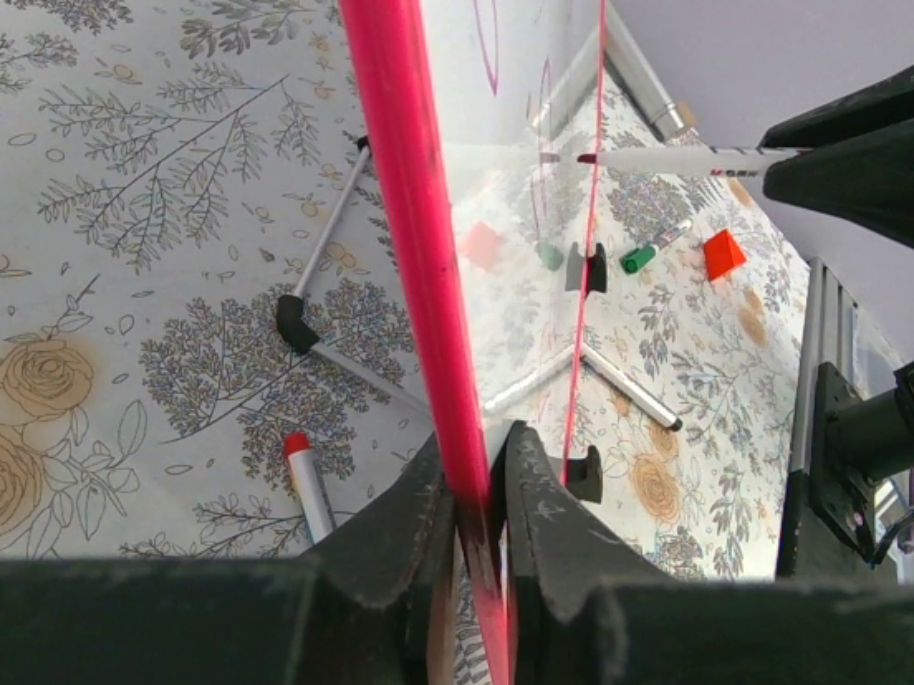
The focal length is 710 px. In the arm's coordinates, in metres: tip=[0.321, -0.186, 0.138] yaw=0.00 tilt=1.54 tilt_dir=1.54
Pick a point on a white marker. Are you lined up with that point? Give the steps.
White marker: at (297, 442)
Spot straight below the gripper: (241, 606)
Offset right in the picture ≈ 0.006 m
Offset up in the picture ≈ 0.061 m
Picture right, in the arm's axes = (cos(yaw), sin(yaw)) = (cos(0.00), sin(0.00)) = (1.000, 0.000)
Picture up, in the arm's axes = (-sin(yaw), cos(yaw)) = (0.000, 1.000)
Move = offset right × picture right + offset up × picture up = 0.006 × (1.000, 0.000) + 0.061 × (0.000, 1.000) = (0.006, 0.061) m
New position = tip + move = (0.321, -0.186) + (0.006, 0.061) = (0.327, -0.125) m
Length of the move = √(0.006² + 0.061²) = 0.061 m
Lined up (within 0.02 m)? 0.061 ≥ 0.02, so no
